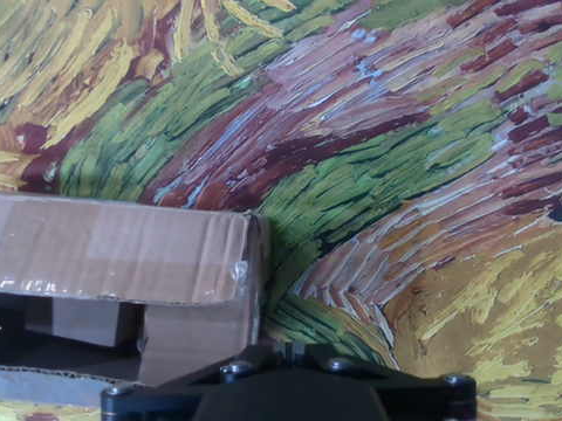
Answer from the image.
Query: Distance of the spot at pixel (299, 168) from the lens?
Result: 42.8 cm
Query: Depth estimate for the spot at pixel (321, 302), please.
Result: 42.7 cm
Query: What distance is the spot at pixel (15, 55) from the camera at?
Result: 43.5 cm
Query: what depth is the spot at pixel (312, 124) at
Result: 42.8 cm
Query: how far away is the spot at pixel (129, 85) from the camera in this shot
Result: 43.2 cm
Query: Tell me the distance between the camera and the spot at pixel (212, 132).
Result: 43.0 cm
